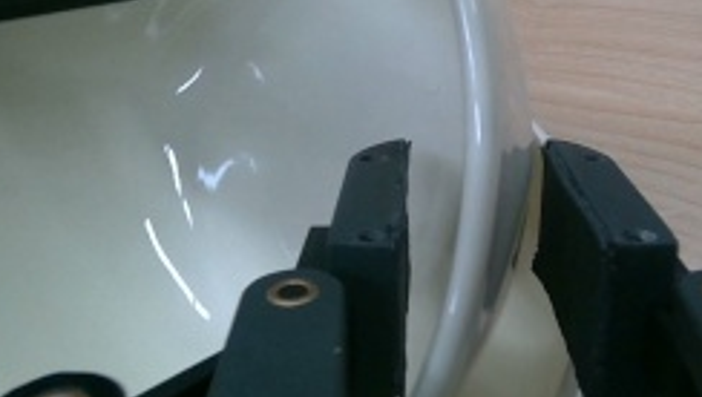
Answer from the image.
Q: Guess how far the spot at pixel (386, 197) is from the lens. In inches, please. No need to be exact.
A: 3 in.
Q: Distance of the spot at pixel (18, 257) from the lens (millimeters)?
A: 188 mm.
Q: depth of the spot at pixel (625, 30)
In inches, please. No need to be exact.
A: 10 in.
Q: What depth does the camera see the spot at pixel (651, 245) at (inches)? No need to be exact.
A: 3 in.
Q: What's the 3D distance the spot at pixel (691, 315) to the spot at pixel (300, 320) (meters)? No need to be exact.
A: 0.04 m.
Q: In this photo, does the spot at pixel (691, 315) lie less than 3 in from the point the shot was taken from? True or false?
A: True.
